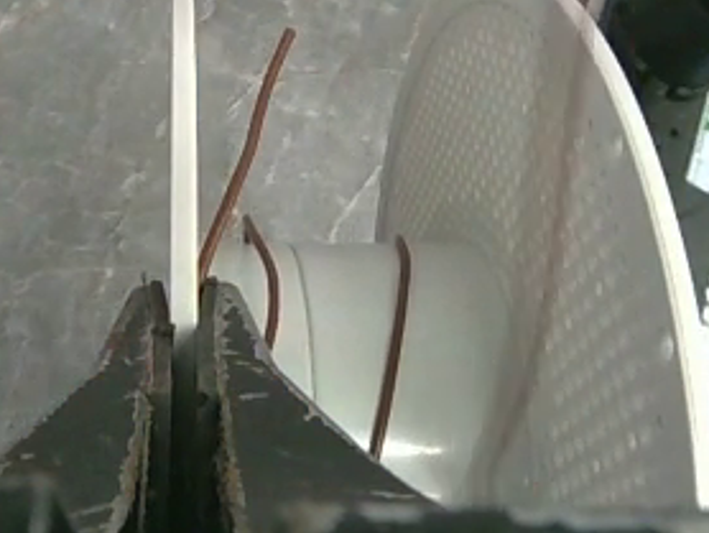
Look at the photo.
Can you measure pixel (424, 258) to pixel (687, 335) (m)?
0.085 metres.
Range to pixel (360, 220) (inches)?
18.6 inches.
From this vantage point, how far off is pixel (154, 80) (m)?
0.449 metres.
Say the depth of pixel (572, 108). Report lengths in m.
0.162 metres.
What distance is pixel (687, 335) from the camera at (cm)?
13.3 centimetres.
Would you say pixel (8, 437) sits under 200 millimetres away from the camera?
No.
